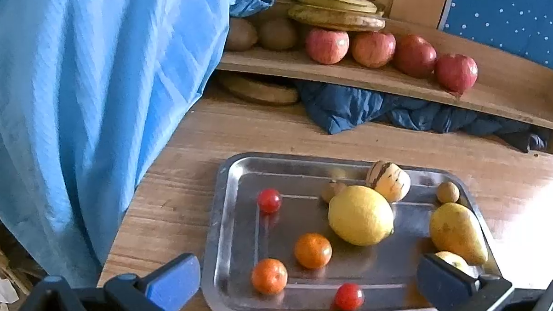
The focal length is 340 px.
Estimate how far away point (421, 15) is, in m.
0.507
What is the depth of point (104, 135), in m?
0.301
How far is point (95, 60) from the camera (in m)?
0.249
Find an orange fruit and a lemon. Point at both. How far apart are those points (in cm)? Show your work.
Orange fruit: at (314, 250), depth ~ 30.5 cm
Lemon: at (360, 215), depth ~ 31.8 cm
Offset across the image ~ 5.3 cm
Depth offset = 31.8 - 30.5 = 1.3 cm
Total distance = sqrt(offset across the image**2 + depth offset**2) = sqrt(5.3**2 + 1.3**2) = 5.5 cm
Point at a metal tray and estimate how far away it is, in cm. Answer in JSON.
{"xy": [242, 235], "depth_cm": 33.1}
